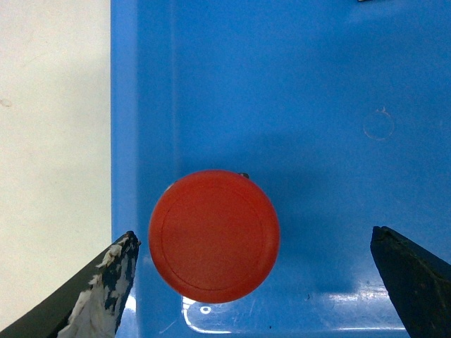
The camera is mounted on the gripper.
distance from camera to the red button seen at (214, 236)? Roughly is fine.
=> 8 cm
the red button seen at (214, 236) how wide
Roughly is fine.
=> 4 cm
